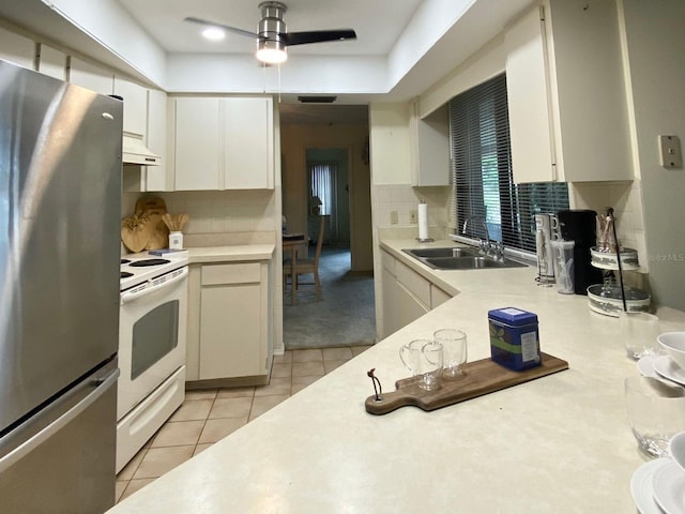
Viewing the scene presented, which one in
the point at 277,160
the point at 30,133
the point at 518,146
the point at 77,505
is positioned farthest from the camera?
the point at 277,160

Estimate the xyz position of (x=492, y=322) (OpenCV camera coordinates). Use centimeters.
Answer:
(37, 16, 86)

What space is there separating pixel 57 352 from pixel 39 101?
2.43ft

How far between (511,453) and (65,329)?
1261mm

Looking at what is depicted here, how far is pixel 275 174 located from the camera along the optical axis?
9.85 feet

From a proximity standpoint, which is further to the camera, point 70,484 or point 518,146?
point 518,146

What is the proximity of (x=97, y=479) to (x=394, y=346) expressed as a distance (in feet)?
3.97

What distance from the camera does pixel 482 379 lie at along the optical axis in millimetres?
757

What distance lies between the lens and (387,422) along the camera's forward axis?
0.64 m

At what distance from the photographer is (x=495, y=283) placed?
1.66m

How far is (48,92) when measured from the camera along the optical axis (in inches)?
40.6

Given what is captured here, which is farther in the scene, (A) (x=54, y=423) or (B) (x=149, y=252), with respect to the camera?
(B) (x=149, y=252)

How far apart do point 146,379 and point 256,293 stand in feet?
2.76

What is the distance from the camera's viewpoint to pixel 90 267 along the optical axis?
1.21m

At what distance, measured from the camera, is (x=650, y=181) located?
4.36 ft

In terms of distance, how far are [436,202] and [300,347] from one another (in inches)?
73.3

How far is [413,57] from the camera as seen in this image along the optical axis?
2250 millimetres

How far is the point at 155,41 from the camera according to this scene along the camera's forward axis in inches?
96.4

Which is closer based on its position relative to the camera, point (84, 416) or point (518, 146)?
point (84, 416)

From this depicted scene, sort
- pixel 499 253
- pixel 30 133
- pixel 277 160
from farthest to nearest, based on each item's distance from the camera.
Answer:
pixel 277 160, pixel 499 253, pixel 30 133

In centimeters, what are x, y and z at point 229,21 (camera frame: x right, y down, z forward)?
(-72, -150, 223)

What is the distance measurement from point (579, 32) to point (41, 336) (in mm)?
2155

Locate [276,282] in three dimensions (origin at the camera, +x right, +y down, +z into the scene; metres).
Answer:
(-0.57, 0.22, 3.03)
